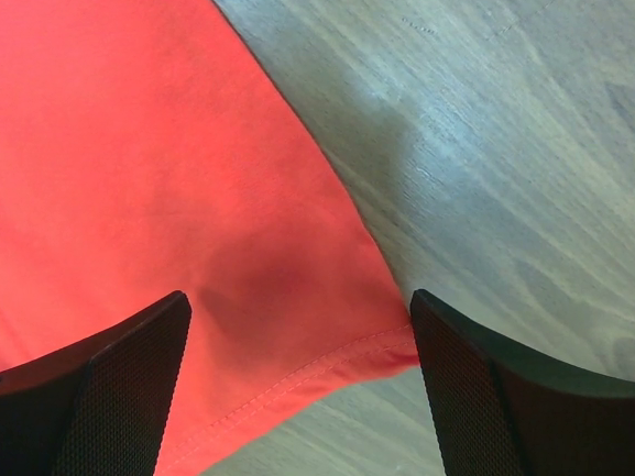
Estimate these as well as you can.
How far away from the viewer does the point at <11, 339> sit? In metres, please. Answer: Close to 0.168 metres.
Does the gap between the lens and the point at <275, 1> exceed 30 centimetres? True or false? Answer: False.
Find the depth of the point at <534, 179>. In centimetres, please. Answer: I'd say 14.7 centimetres.
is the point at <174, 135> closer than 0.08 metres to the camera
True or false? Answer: False.
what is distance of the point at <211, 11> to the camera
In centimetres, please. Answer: The depth is 12.5 centimetres.
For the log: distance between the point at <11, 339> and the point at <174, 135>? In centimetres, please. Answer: That's roughly 10.8 centimetres.
